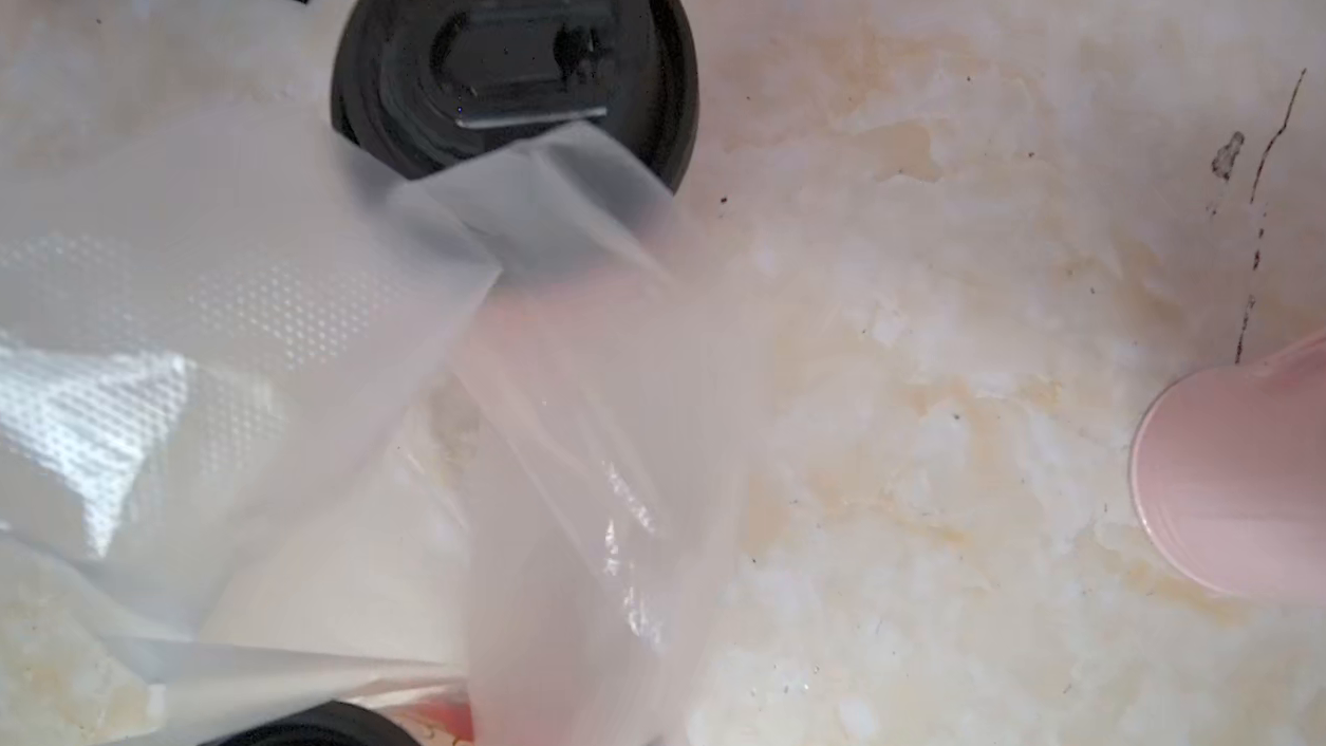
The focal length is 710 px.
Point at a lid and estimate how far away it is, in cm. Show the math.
Location: (516, 28)
Endpoints: (344, 34), (693, 48)
Apparent size = sqrt((693 - 344)^2 + (48 - 34)^2) = 349 px
Real size: about 8.1 cm
Distance from the camera = focal length * real size / apparent size = 710 * 8.1 / 349 = 16.5 cm
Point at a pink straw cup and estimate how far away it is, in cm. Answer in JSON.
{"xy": [1255, 499], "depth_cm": 24.4}
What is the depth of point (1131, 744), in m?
0.301
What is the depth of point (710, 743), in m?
0.313
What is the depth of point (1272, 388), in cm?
24.3
